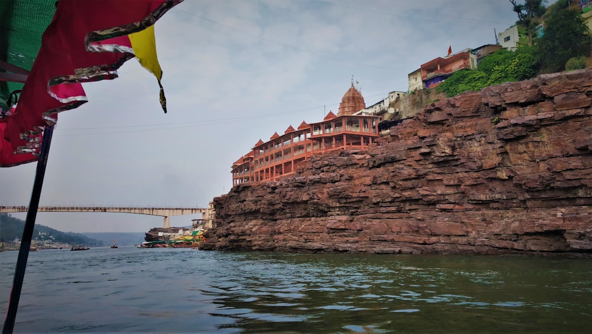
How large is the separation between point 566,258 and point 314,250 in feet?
47.7

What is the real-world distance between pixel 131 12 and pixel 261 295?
6819 mm

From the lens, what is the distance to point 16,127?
3129mm

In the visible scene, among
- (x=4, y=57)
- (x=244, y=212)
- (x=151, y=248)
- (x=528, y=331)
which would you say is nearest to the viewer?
(x=4, y=57)

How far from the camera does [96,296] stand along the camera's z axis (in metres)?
8.09

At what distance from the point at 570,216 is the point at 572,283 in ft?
30.0

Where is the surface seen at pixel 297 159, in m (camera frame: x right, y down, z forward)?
(0.20, -1.04, 47.78)

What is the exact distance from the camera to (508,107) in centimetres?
1983

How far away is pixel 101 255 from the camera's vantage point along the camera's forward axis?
3822cm

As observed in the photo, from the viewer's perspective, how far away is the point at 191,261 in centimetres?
2117

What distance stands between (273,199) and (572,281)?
952 inches

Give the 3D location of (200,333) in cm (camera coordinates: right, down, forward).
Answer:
(-117, 204, 434)

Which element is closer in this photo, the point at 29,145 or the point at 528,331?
the point at 29,145

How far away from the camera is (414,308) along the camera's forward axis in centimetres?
584

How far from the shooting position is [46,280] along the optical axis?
1283cm

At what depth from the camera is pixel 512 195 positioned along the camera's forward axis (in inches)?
734

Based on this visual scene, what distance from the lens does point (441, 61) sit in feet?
164

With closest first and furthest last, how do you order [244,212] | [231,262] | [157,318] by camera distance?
[157,318] < [231,262] < [244,212]

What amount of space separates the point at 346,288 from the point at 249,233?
80.2 ft

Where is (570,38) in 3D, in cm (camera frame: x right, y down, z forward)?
(2673, -1243, 3444)

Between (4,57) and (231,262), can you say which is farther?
(231,262)

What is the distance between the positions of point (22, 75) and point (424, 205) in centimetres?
2184

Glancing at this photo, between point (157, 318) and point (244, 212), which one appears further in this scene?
point (244, 212)
